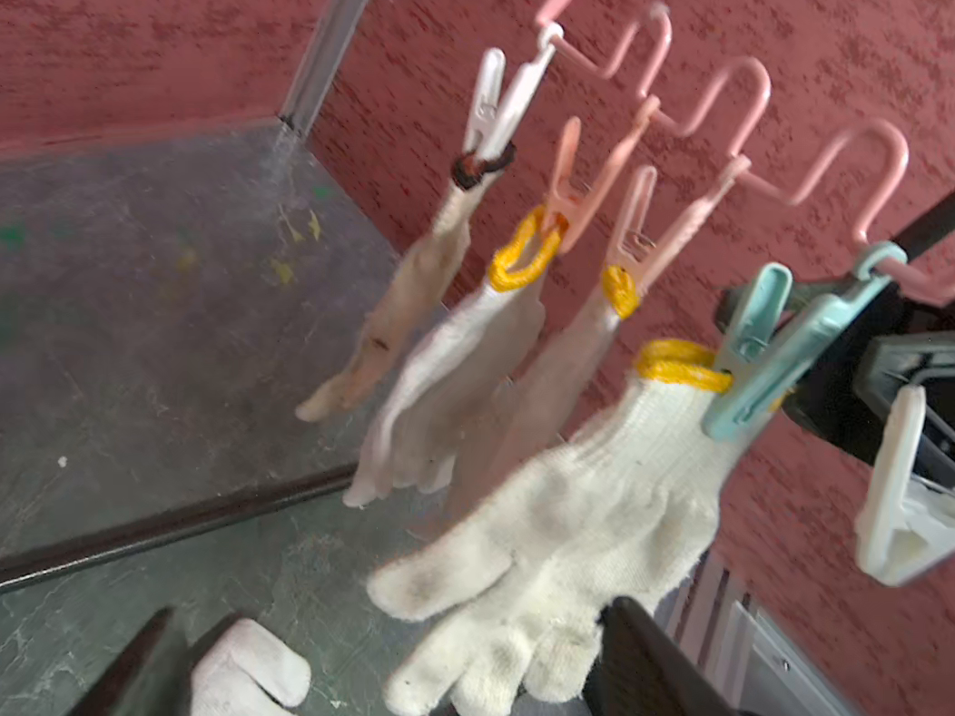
Suppose the picture is rotated 270 degrees clockwise. Is the white clothespin at (914, 525) then in the bottom or top half?
Answer:
top
Cutting away the image from the top down, is the white clothespin at (914, 525) gone before the teal clothespin at (799, 344)?
Answer:
no
If the teal clothespin at (799, 344) were knocked straight sideways toward the closer of the photo's left and right edges, which edge would it head for, left or right?
Answer:
right
Cropping slivers off the image's upper edge, which object is lost sooner, the white clothespin at (914, 525) or the teal clothespin at (799, 344)?
Answer:
the teal clothespin
